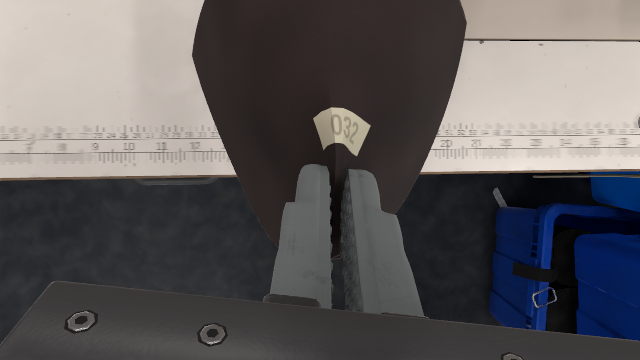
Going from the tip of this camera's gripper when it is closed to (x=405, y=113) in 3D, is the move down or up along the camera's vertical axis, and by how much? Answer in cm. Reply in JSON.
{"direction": "up", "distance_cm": 3.6}

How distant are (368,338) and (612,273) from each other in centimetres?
77.6

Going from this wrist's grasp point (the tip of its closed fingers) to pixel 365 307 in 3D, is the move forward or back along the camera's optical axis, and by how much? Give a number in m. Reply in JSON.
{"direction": "back", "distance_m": 0.067}

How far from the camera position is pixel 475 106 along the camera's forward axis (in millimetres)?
354

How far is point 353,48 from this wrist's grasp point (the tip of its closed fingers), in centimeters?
5.6

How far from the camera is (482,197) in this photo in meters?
1.14

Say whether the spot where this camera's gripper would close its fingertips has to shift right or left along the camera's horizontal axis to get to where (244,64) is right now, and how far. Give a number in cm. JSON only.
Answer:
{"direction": "left", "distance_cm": 4.2}

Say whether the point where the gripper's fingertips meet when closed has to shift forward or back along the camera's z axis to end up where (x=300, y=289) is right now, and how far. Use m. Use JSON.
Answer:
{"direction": "back", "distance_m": 0.066}

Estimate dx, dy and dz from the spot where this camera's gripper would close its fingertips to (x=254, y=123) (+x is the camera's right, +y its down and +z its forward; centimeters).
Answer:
(-3.8, -3.2, 4.9)

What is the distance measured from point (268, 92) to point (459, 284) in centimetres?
106.8

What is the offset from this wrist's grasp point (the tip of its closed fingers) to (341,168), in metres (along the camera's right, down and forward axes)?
(0.002, -0.008, -0.009)

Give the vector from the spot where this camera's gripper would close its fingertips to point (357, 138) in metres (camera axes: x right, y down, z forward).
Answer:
(0.009, -0.020, 0.006)

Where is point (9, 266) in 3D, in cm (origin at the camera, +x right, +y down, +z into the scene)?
(-76.7, 21.4, 105.9)

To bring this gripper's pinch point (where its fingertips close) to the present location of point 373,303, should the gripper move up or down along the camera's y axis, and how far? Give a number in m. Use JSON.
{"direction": "down", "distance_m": 0.025}

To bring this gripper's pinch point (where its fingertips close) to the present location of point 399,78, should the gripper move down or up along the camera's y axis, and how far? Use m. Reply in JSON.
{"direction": "up", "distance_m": 0.049}

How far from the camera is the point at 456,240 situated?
1.13 meters

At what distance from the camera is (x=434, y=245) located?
1.13 meters

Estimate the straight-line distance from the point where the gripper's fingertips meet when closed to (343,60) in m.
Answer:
0.05

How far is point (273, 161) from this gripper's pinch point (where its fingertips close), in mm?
57

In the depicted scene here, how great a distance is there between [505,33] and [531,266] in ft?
2.00
